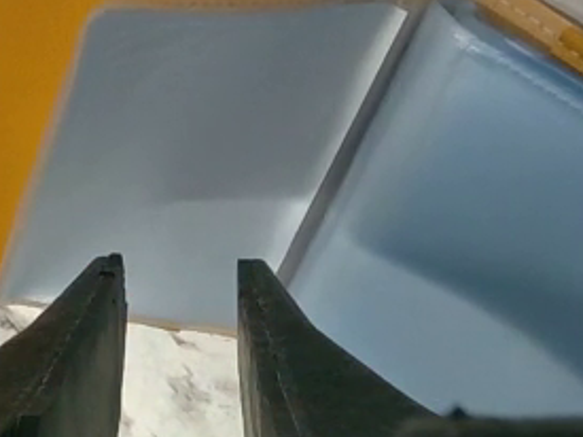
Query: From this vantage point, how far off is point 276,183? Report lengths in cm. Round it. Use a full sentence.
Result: The z-distance from the camera to point 276,183 is 16 cm.
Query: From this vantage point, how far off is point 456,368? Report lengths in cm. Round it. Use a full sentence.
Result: The z-distance from the camera to point 456,368 is 16 cm.
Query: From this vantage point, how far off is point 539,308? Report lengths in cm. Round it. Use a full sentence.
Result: The z-distance from the camera to point 539,308 is 15 cm.
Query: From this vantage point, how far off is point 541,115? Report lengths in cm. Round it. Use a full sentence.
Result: The z-distance from the camera to point 541,115 is 13 cm.
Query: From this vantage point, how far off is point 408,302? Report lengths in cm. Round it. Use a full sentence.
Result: The z-distance from the camera to point 408,302 is 16 cm.
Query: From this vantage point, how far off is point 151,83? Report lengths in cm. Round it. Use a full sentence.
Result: The z-distance from the camera to point 151,83 is 14 cm.
